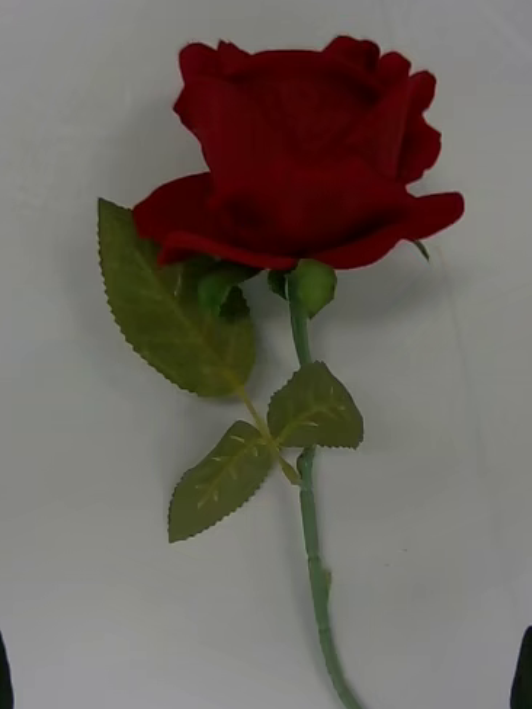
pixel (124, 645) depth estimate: 224 millimetres
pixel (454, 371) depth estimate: 234 millimetres
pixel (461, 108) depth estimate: 220 millimetres
